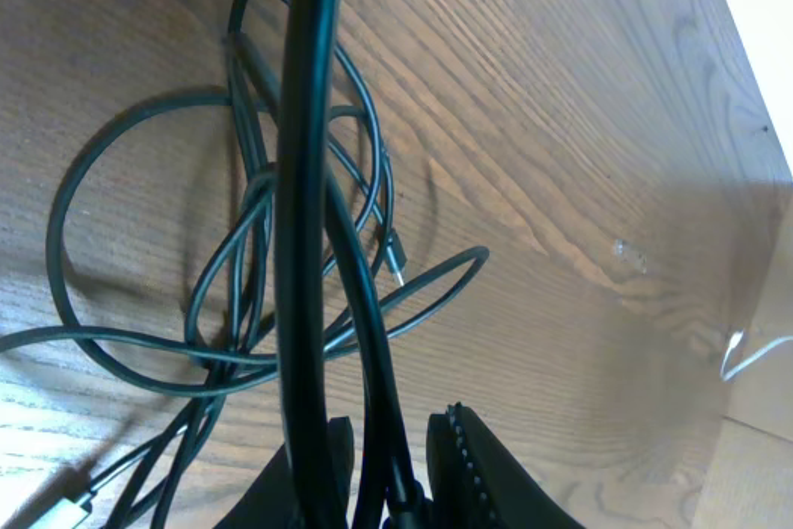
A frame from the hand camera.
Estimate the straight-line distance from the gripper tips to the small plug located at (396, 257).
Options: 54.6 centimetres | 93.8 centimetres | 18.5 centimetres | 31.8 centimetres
18.5 centimetres

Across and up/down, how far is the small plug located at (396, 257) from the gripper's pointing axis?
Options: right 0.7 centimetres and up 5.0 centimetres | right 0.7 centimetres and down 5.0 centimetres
right 0.7 centimetres and down 5.0 centimetres

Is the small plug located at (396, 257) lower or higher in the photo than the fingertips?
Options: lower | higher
higher

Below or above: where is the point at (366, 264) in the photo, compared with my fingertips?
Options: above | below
above

